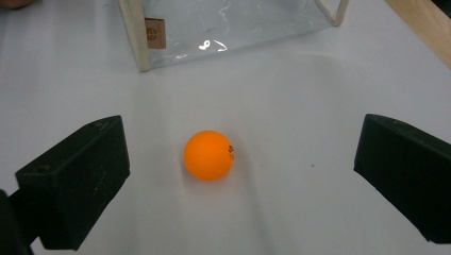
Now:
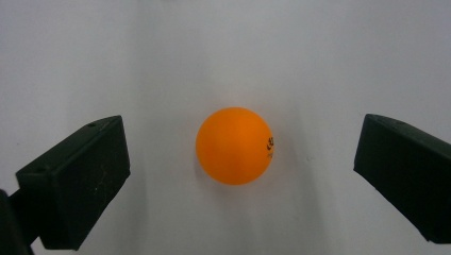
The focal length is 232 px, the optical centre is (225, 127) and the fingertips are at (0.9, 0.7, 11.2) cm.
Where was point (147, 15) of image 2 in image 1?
[145, 82]
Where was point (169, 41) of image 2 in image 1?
[160, 97]
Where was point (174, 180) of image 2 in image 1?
[167, 188]
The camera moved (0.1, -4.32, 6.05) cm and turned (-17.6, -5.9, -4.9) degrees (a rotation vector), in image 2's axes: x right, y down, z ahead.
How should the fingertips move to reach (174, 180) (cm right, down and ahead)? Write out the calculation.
Same point in image 1: (167, 188)
Lens distortion: small
With the camera's turn undone = (167, 188) rotated by (17.6, 5.9, 4.9) degrees = (192, 111)
Parallax in y = 111 - 180 = -69 px
Pixels from centre = 111 - 127 = -16 px
Depth = (focal length * move down - pixels from centre * move ahead) / parallax = (232 * (-4.32) - (-16) * 6.05) / (-69) = (-1002.24 - (-96.8)) / (-69) = -905.44 / (-69) = 13.1 cm
Right of the camera = (x - centre x) * depth / focal length = (174 - 225) * 13.1 / 232 = -2.9 cm
Down from the camera = (y - centre y) * depth / focal length = (180 - 127) * 13.1 / 232 = 3.0 cm
From the fingertips = (right, down, depth) - fingertips = (-2.9, 3.0, 13.1) - (0.9, 0.7, 11.2) = (-3.8, 2.3, 1.9) cm
Between the fingers? no
